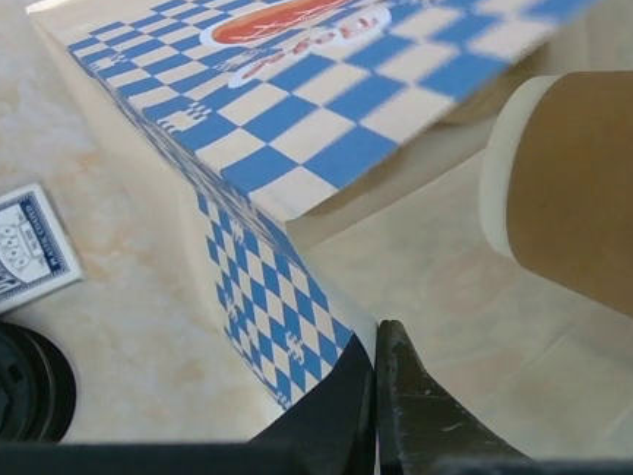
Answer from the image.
Pixel (392,357) vs pixel (54,374): is the first one farther from the camera? Write 1 for yes and 0 for no. 0
Let me know the depth of pixel (569,240). about 16.7 cm
Tell me the distance between the camera and pixel (553,202). about 16.8 cm
What distance is pixel (2,300) from the camera at? about 39.8 cm
From this vantage point, how far off is pixel (279,424)? about 8.6 cm
From this vantage point, how far off is pixel (528,164)? about 17.4 cm
Please determine how far apart pixel (553,202) and pixel (54,374) are. about 31.3 cm
